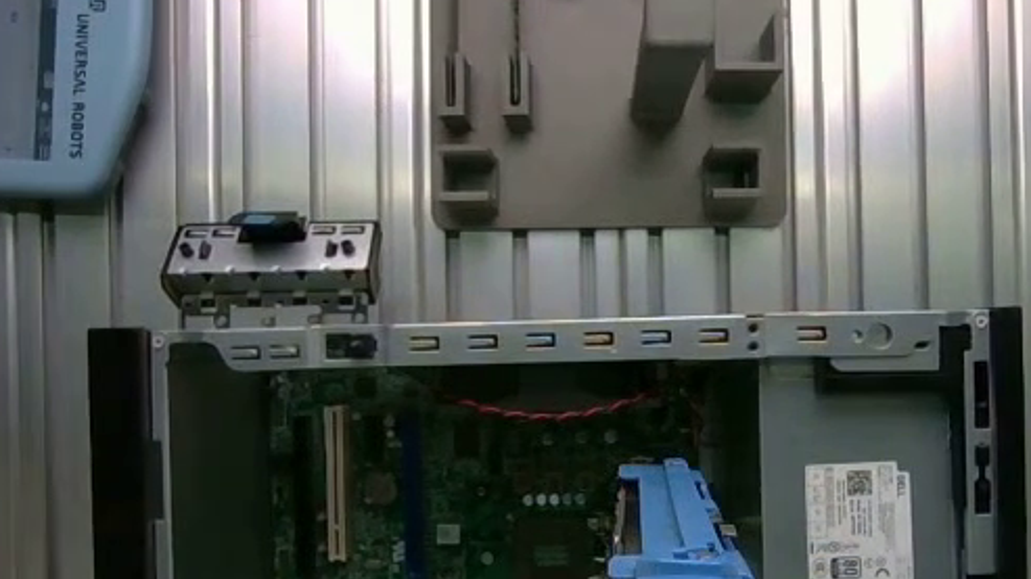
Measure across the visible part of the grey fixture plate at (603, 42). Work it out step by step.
Actual span ≈ 20.2 cm
Edge pixels: (428, 37), (784, 34)
Apparent span = sqrt((784 - 428)^2 + (37 - 34)^2) = 356 px
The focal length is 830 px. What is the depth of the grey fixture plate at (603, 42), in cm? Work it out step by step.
Distance = focal length * actual span / apparent span = 830 * 20.2 / 356 = 47.1 cm
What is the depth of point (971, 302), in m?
0.491
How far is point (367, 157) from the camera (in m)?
0.484
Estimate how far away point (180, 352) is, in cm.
32.8
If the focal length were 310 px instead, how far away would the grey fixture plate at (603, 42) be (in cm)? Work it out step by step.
Distance = focal length * actual span / apparent span = 310 * 20.2 / 356 = 17.6 cm
